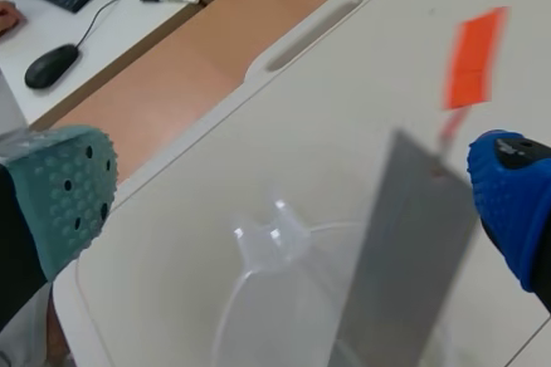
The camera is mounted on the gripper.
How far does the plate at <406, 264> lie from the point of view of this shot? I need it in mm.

182 mm.

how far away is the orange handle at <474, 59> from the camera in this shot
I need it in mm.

350 mm.

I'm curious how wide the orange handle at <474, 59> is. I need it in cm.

3.0 cm.

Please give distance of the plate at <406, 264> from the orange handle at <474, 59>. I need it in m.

0.209 m.

